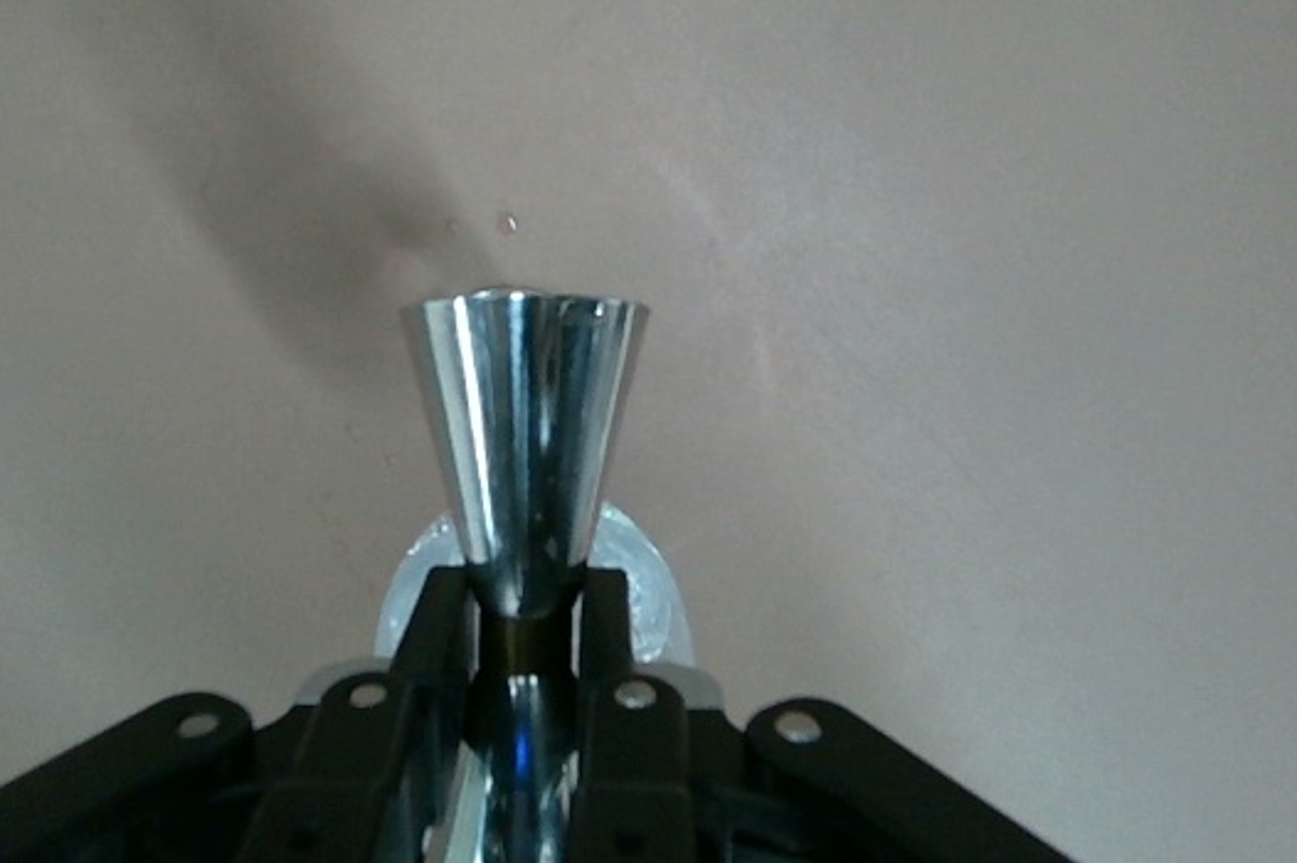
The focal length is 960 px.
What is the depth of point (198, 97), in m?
0.309
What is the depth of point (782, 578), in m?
0.419
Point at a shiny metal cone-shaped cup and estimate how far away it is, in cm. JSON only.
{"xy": [523, 371], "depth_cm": 14.0}
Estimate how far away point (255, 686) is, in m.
0.416
